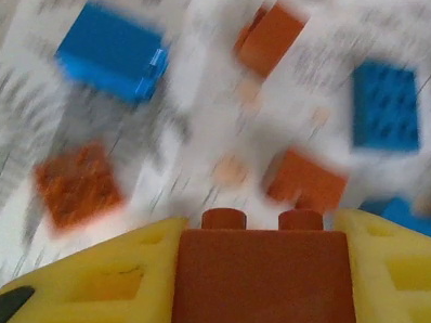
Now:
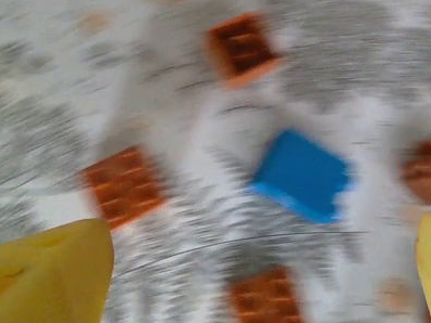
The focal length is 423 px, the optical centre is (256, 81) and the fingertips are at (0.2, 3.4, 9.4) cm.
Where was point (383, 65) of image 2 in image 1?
out of view
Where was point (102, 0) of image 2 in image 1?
out of view
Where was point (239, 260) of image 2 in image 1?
[55, 143]
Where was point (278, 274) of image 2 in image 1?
[95, 151]
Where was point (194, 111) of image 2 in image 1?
[6, 3]
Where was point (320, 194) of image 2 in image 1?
[129, 64]
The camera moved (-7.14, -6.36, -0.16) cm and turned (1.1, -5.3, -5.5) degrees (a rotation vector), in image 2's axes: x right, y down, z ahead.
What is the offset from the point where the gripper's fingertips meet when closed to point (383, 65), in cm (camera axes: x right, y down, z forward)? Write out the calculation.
Match in image 1: out of view, so can't triangulate
Depth by eye: about 26.1 cm
Right of the camera = (x - centre x) * depth / focal length = (383 - 256) * 26.1 / 423 = 7.8 cm
Down from the camera = (y - centre y) * depth / focal length = (65 - 81) * 26.1 / 423 = -1.0 cm
From the fingertips = (right, down, depth) - fingertips = (7.8, -1.0, 26.1) - (0.2, 3.4, 9.4) = (7.6, -4.4, 16.7) cm
If I closed now, would that point be between the fingertips? no
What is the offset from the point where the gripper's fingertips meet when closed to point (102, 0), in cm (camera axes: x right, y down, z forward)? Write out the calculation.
Match in image 1: out of view, so can't triangulate
Depth by eye: about 24.7 cm
Right of the camera = (x - centre x) * depth / focal length = (102 - 256) * 24.7 / 423 = -9.0 cm
Down from the camera = (y - centre y) * depth / focal length = (0 - 81) * 24.7 / 423 = -4.7 cm
From the fingertips = (right, down, depth) - fingertips = (-9.0, -4.7, 24.7) - (0.2, 3.4, 9.4) = (-9.2, -8.1, 15.3) cm
If I closed now, would that point be between the fingertips? no
